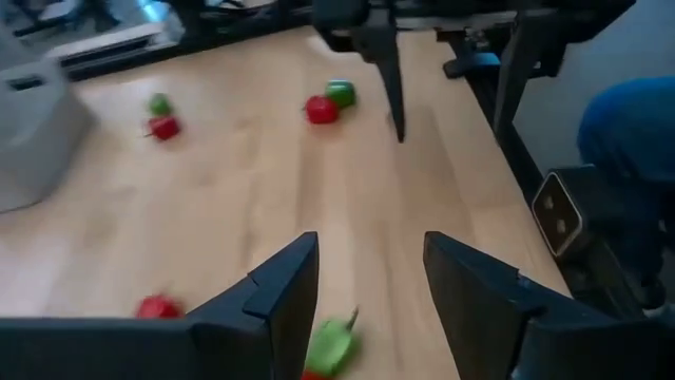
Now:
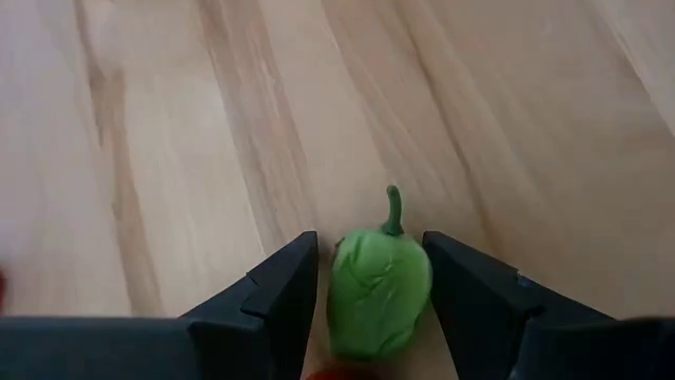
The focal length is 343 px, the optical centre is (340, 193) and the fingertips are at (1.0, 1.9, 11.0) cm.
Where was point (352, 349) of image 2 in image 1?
[316, 370]
